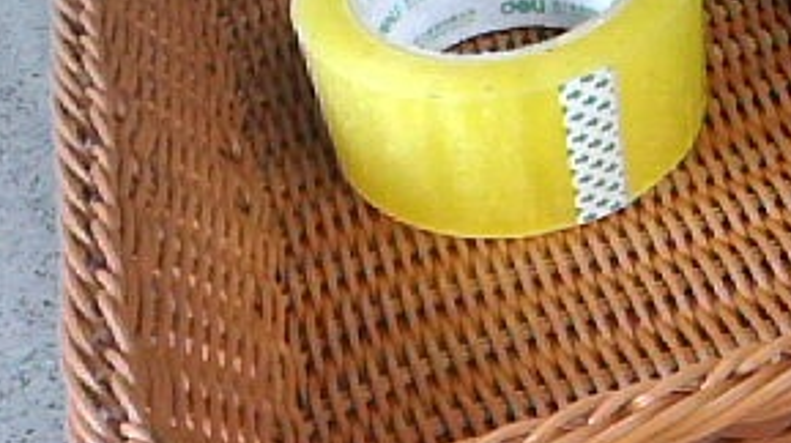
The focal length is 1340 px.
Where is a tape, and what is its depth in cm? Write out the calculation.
Location: (540, 138)
Opposite edges: (304, 55), (703, 38)
Span in pixels = sqrt((703 - 304)^2 + (55 - 38)^2) = 399 px
True span: about 10.5 cm
Depth = focal length * true span / span in pixels = 1340 * 10.5 / 399 = 35.3 cm
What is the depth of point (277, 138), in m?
0.406
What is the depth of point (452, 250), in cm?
36.8
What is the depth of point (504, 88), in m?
0.326
